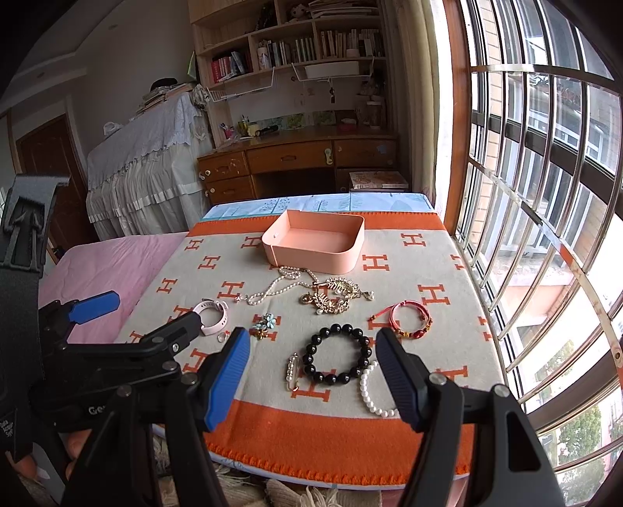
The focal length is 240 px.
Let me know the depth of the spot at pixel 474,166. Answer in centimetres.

The depth is 74.4 cm.

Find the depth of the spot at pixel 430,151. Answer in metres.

The spot at pixel 430,151 sits about 0.643 m away.

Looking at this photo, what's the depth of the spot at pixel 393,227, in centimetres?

Looks like 48.7 cm.

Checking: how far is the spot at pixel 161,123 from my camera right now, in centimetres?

Around 115.7 cm.

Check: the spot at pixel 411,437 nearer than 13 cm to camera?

No.

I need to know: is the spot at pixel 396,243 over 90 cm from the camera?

No.

